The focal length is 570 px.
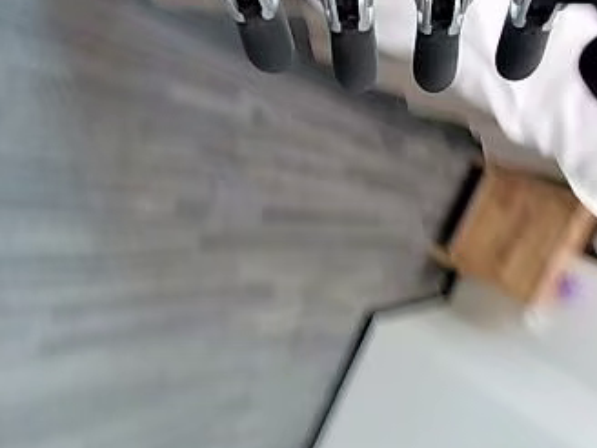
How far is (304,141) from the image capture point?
3.658 feet

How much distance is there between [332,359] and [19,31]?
3.918 ft

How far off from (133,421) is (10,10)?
0.778 m

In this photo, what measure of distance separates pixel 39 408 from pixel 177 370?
0.837 feet

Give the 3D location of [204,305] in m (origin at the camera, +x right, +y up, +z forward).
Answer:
(-0.172, -0.152, 1.144)

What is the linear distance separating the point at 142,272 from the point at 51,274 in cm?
14.8

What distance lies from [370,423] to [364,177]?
765 millimetres

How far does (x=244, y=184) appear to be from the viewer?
106.3 centimetres

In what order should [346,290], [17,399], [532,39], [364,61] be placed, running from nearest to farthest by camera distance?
[532,39]
[364,61]
[17,399]
[346,290]

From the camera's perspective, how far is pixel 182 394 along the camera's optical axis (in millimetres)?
1232

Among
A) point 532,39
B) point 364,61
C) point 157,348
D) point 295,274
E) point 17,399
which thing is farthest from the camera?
point 295,274

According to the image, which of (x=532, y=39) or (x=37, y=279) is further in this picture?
(x=37, y=279)

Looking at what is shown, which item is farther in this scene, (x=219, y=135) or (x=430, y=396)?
(x=430, y=396)

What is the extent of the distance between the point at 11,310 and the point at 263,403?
75.7 centimetres

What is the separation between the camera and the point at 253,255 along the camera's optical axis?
1.175 metres

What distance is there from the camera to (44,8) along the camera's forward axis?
706 mm

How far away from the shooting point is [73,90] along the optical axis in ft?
2.550

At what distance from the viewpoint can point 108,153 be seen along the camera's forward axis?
0.854 metres

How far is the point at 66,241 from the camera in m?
0.878

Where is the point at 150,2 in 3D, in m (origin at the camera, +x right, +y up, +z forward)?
(-0.194, 0.296, 0.782)

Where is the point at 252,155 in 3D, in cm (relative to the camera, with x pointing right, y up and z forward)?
(-8.0, 12.3, 103.8)

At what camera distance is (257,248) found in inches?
46.27

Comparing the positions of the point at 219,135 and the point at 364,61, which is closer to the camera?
the point at 364,61
